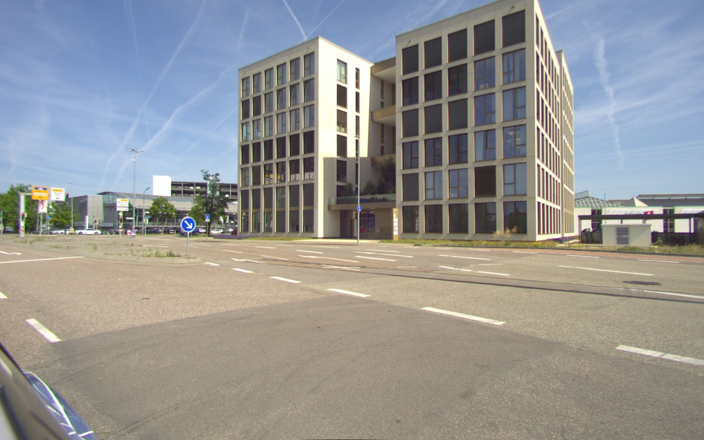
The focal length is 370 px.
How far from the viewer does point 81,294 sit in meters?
8.65

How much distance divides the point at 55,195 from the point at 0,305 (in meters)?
55.7

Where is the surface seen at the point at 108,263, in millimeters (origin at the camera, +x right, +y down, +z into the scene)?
(-10926, 1994, 16780)

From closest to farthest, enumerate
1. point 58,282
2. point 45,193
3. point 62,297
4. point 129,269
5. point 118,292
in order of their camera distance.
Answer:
point 62,297
point 118,292
point 58,282
point 129,269
point 45,193

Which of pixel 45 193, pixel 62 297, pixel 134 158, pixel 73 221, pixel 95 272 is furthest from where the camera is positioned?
pixel 73 221

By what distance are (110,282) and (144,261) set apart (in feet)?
18.7

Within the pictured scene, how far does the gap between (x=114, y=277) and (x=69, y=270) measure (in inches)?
165

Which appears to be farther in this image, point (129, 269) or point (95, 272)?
point (129, 269)

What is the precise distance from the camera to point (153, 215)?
75238 millimetres

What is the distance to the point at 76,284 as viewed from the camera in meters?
10.5

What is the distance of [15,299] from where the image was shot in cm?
831

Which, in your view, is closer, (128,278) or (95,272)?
(128,278)

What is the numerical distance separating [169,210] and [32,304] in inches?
3001

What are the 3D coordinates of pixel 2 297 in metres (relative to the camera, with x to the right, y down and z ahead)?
(-8.13, 1.80, 8.64)

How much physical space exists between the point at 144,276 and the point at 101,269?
3591mm

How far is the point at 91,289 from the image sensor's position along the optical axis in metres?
9.50

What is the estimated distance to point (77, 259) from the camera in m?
19.2

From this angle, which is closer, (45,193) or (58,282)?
(58,282)

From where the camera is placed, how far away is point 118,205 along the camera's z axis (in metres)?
57.6

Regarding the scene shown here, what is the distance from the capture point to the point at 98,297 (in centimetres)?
851

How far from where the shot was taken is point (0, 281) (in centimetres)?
1162

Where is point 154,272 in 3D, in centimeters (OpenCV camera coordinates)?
(-699, 189, 1333)

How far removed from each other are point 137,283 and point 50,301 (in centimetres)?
258
